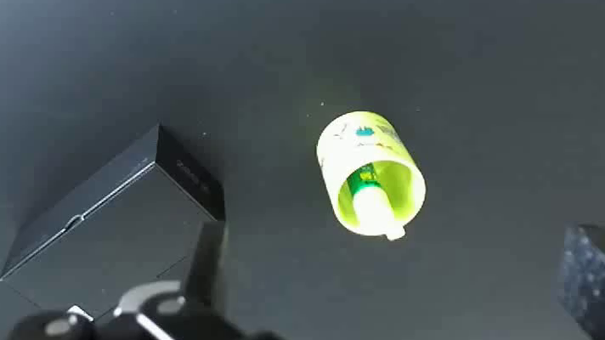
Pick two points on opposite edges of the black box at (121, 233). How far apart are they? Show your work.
Physical size: about 21.0 cm
Endpoints: (34, 301), (205, 170)
Size in pixels = sqrt((205 - 34)^2 + (301 - 170)^2) = 215 px
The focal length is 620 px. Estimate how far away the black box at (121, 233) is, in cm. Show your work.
Depth = focal length * physical size / size in pixels = 620 * 21.0 / 215 = 60.6 cm
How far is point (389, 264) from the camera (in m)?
0.75
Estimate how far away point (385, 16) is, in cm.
58.3
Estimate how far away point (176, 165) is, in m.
0.58
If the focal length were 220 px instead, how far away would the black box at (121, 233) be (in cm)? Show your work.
Depth = focal length * physical size / size in pixels = 220 * 21.0 / 215 = 21.5 cm
